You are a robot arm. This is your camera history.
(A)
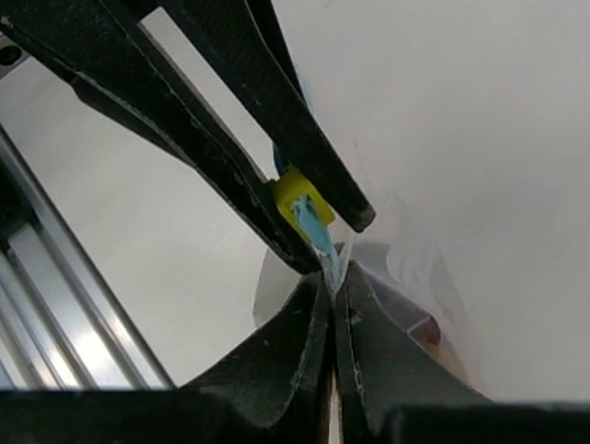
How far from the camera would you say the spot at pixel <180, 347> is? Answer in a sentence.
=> It's about 45.0 centimetres away.
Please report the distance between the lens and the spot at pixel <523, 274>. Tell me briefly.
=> 40.2 centimetres.
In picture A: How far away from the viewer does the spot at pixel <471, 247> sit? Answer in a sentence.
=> The depth is 41.6 centimetres.
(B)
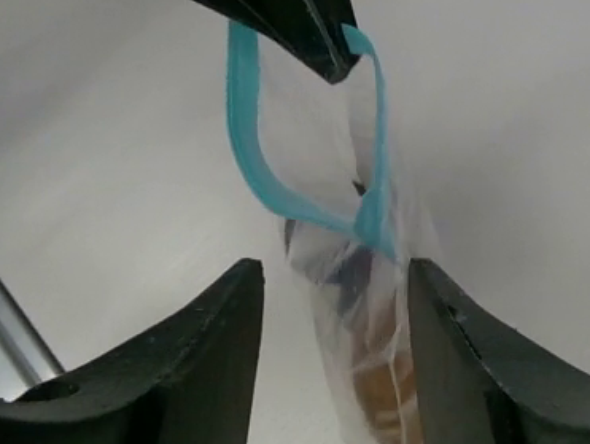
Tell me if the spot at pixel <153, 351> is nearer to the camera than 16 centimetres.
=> yes
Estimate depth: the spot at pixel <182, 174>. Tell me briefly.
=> Somewhere near 47.9 centimetres.
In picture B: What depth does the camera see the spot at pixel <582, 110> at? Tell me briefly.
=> 43.5 centimetres, roughly.
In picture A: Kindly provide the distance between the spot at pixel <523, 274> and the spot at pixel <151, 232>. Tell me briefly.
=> roughly 27.2 centimetres
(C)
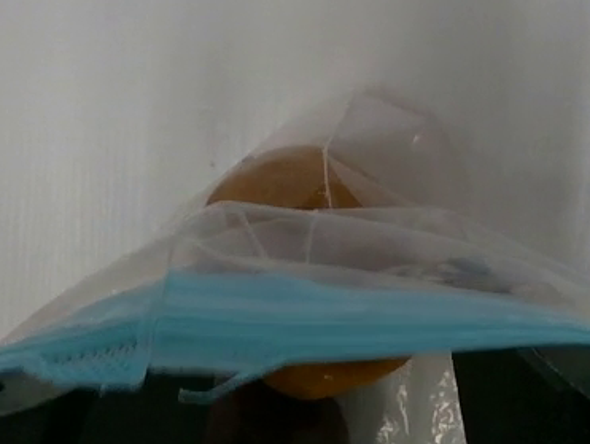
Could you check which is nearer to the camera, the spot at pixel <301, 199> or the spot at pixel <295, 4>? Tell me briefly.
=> Should be the spot at pixel <301, 199>.
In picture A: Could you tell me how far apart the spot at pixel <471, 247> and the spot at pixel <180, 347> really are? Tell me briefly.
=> Estimated: 21.4 centimetres.
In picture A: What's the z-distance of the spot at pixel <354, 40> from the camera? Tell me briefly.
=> Roughly 49.0 centimetres.
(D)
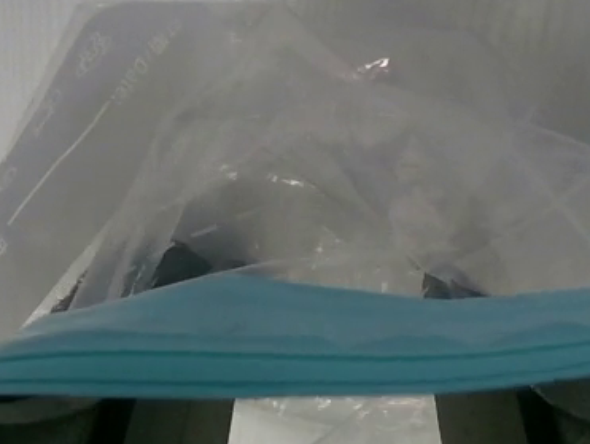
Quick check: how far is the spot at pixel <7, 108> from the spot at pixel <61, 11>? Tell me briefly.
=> Approximately 4.5 centimetres.
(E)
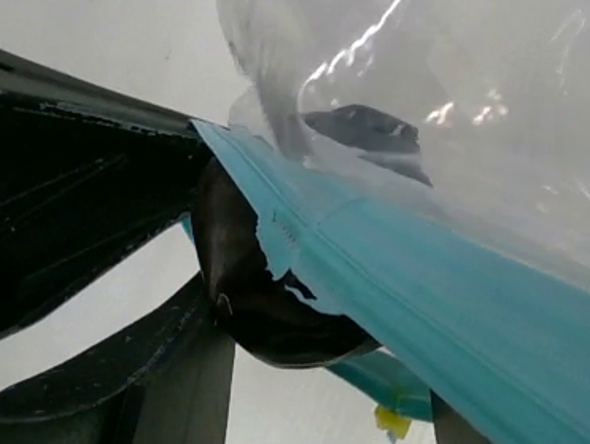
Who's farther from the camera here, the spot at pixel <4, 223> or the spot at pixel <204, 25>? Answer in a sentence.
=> The spot at pixel <204, 25>, it's more distant.
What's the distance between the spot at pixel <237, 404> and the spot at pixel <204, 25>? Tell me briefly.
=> 22.7 centimetres or so.
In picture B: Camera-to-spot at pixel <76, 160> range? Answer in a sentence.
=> The spot at pixel <76, 160> sits about 50.3 centimetres away.
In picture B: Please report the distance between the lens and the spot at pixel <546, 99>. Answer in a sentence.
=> The camera is 44.4 centimetres from the spot at pixel <546, 99>.
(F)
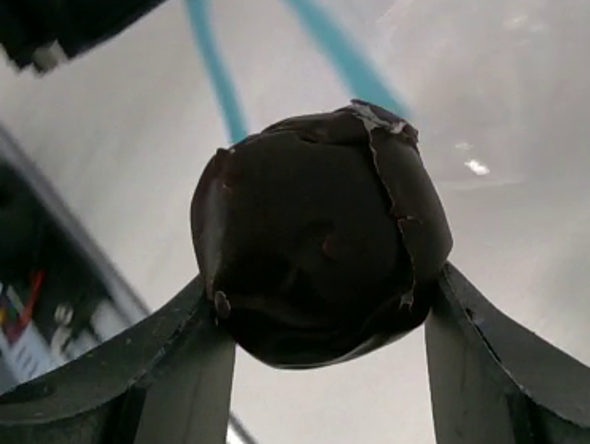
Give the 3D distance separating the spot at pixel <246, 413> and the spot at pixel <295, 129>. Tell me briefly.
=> Best guess: 32.2 centimetres.
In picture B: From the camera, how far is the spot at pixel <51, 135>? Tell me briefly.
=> Maybe 51.6 centimetres.
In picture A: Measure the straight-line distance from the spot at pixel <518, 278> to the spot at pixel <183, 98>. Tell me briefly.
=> Just about 33.5 centimetres.
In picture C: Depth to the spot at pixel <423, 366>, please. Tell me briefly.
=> 18.2 centimetres.
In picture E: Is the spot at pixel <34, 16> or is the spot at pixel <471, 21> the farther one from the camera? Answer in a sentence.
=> The spot at pixel <34, 16>, it's more distant.
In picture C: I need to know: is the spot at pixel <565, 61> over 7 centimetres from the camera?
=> yes
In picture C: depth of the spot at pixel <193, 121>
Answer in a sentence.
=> The spot at pixel <193, 121> sits about 21.0 centimetres away.
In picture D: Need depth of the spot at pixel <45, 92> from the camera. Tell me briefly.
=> About 21.6 centimetres.
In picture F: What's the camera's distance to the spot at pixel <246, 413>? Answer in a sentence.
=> The spot at pixel <246, 413> sits about 41.2 centimetres away.
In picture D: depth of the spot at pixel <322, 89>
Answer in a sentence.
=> The depth is 16.8 centimetres.
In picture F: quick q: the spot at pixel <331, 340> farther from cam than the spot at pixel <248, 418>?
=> no
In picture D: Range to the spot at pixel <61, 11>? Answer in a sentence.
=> It's about 20.3 centimetres away.
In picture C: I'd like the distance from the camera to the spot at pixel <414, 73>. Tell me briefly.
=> Looks like 17.5 centimetres.
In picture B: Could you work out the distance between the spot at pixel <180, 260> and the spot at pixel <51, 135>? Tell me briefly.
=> Best guess: 16.3 centimetres.
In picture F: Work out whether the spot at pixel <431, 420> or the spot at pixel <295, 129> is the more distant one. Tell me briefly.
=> The spot at pixel <431, 420>, I'd say.
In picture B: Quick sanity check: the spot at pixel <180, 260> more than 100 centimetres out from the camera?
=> no
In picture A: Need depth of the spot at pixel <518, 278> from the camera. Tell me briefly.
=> Roughly 40.2 centimetres from the viewpoint.
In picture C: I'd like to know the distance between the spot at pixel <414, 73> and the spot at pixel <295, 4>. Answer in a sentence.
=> It's about 4.4 centimetres.
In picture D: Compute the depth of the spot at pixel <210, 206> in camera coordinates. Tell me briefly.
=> Depth: 19.3 centimetres.
